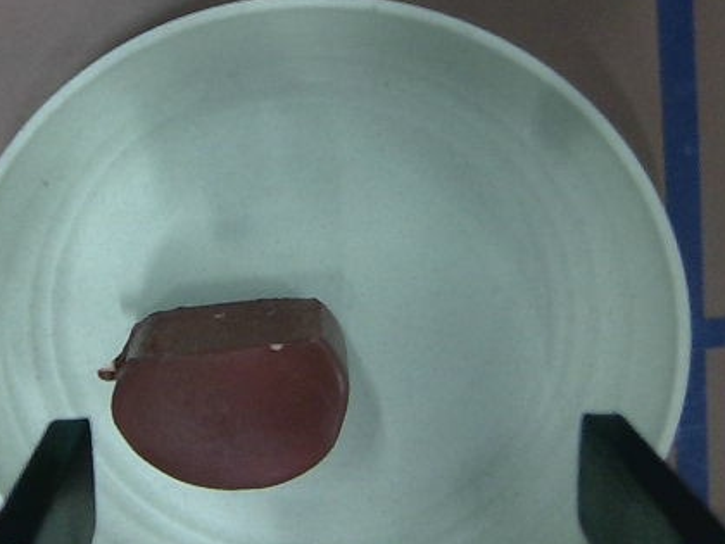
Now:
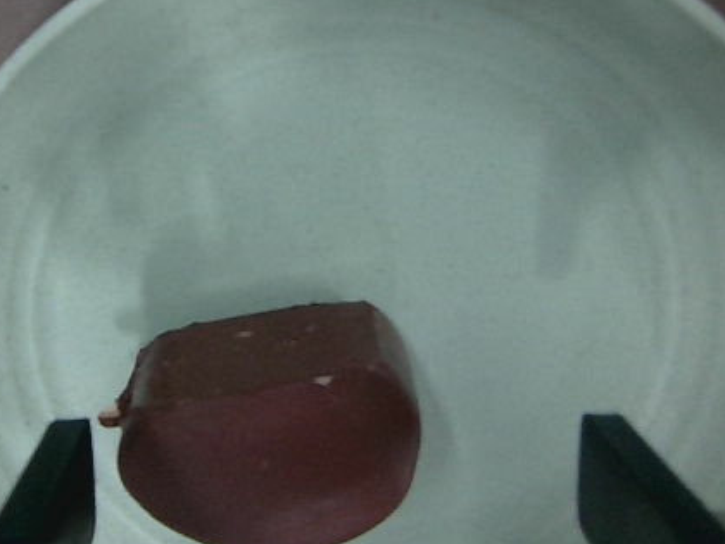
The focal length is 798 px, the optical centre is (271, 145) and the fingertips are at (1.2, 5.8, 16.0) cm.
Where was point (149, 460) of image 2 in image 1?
[136, 401]
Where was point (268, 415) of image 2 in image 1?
[232, 370]
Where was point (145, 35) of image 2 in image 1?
[166, 78]
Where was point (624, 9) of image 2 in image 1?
[526, 93]
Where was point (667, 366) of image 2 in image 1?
[554, 378]
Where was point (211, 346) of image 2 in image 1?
[192, 322]
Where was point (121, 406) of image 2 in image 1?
[117, 364]
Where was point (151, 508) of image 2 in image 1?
[134, 441]
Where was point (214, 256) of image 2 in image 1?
[201, 254]
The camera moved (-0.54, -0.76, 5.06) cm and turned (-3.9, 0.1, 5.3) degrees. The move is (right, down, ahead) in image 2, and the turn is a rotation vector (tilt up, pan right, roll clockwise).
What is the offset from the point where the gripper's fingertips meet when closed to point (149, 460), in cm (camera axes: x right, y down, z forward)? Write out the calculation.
Match in image 1: (136, 401)
Lens distortion: small
With the camera's turn undone = (136, 401) rotated by (3.9, -0.1, -5.3) degrees = (159, 354)
Parallax in y = 354 - 460 = -106 px
Pixels from centre = 354 - 145 = 209 px
Depth = (focal length * move down - pixels from centre * move ahead) / parallax = (798 * (-0.76) - 209 * 5.06) / (-106) = (-606.48 - 1057.54) / (-106) = -1664.02 / (-106) = 15.7 cm
Right of the camera = (x - centre x) * depth / focal length = (149 - 271) * 15.7 / 798 = -2.4 cm
Down from the camera = (y - centre y) * depth / focal length = (460 - 145) * 15.7 / 798 = 6.2 cm
Offset = (right, down, depth) - fingertips = (-2.4, 6.2, 15.7) - (1.2, 5.8, 16.0) = (-3.6, 0.4, -0.3) cm
Between the fingers? maybe
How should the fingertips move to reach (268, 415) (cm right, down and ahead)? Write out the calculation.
Match in image 1: (232, 370)
Lens distortion: small
With the camera's turn undone = (232, 370) rotated by (3.9, -0.1, -5.3) degrees = (249, 315)
Parallax in y = 315 - 415 = -100 px
Pixels from centre = 315 - 145 = 170 px
Depth = (focal length * move down - pixels from centre * move ahead) / parallax = (798 * (-0.76) - 170 * 5.06) / (-100) = (-606.48 - 860.2) / (-100) = -1466.68 / (-100) = 14.7 cm
Right of the camera = (x - centre x) * depth / focal length = (268 - 271) * 14.7 / 798 = -0.1 cm
Down from the camera = (y - centre y) * depth / focal length = (415 - 145) * 14.7 / 798 = 5.0 cm
Offset = (right, down, depth) - fingertips = (-0.1, 5.0, 14.7) - (1.2, 5.8, 16.0) = (-1.3, -0.8, -1.3) cm
Between the fingers? maybe
